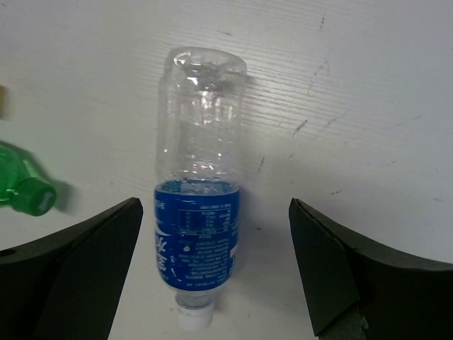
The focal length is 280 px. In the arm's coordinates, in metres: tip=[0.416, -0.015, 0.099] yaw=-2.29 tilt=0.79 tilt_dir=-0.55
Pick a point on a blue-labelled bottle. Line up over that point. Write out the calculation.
Blue-labelled bottle: pixel (202, 84)
Spot straight below the gripper: (230, 189)
Error right in the image ~ -0.031 m
Error up in the image ~ 0.082 m
Image right, in the arm's axes = (cos(yaw), sin(yaw)) = (cos(-2.29), sin(-2.29)) = (-0.659, -0.752)
Image up, in the arm's axes = (-sin(yaw), cos(yaw)) = (0.752, -0.659)
Move = error right * image right + error up * image up = -0.031 * (-0.659, -0.752) + 0.082 * (0.752, -0.659) = (0.082, -0.031) m
Target = tip + move = (0.416, -0.015) + (0.082, -0.031) = (0.498, -0.046) m
Length of the move = sqrt(0.082**2 + (-0.031)**2) = 0.088 m
Lined up to begin with (within 0.02 m)? 0.088 >= 0.02, so no
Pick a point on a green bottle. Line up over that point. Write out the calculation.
Green bottle: pixel (25, 190)
Spot straight below the gripper: (230, 189)
Error right in the image ~ -0.177 m
Error up in the image ~ -0.009 m
Image right, in the arm's axes = (cos(yaw), sin(yaw)) = (cos(-2.29), sin(-2.29)) = (-0.659, -0.752)
Image up, in the arm's axes = (-sin(yaw), cos(yaw)) = (0.752, -0.659)
Move = error right * image right + error up * image up = -0.177 * (-0.659, -0.752) + (-0.009) * (0.752, -0.659) = (0.110, 0.139) m
Target = tip + move = (0.416, -0.015) + (0.110, 0.139) = (0.526, 0.124) m
Length of the move = sqrt(0.110**2 + 0.139**2) = 0.177 m
Lined up to begin with (within 0.02 m)? 0.177 >= 0.02, so no
